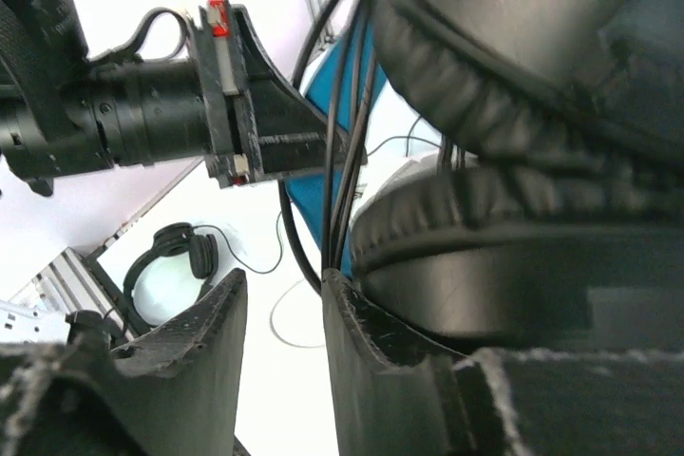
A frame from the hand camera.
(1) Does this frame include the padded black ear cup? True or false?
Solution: True
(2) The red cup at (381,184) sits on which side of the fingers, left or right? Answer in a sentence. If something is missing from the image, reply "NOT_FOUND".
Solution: NOT_FOUND
